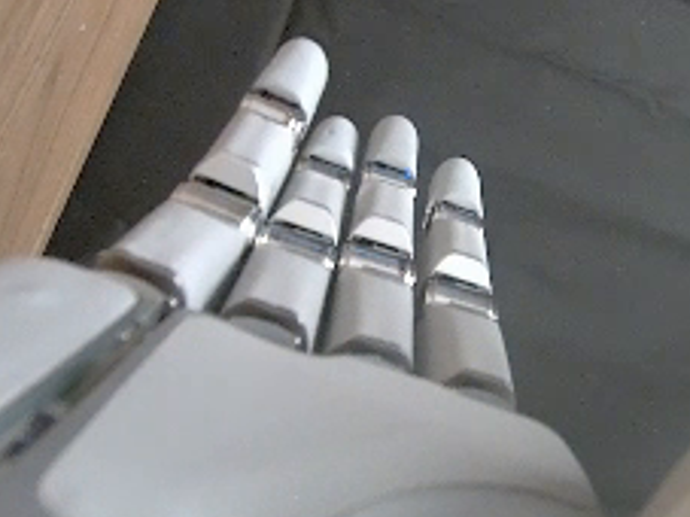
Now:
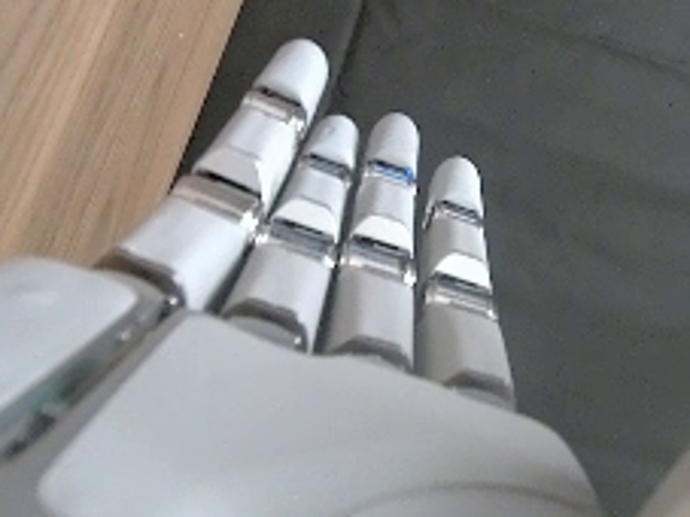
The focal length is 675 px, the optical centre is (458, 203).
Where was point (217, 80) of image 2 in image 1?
[128, 79]
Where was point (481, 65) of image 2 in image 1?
[419, 75]
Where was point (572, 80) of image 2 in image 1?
[515, 96]
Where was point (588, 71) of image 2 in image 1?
[531, 87]
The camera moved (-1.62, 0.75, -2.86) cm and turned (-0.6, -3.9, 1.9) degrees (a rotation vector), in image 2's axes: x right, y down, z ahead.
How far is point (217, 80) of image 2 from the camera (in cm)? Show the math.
Match in image 1: (128, 79)
Lens distortion: small, but non-square pixels can throw off triangulation
Depth ≈ 52.1 cm
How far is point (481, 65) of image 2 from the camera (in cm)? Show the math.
Match in image 1: (419, 75)
Lens distortion: small, but non-square pixels can throw off triangulation
Depth ≈ 54.1 cm
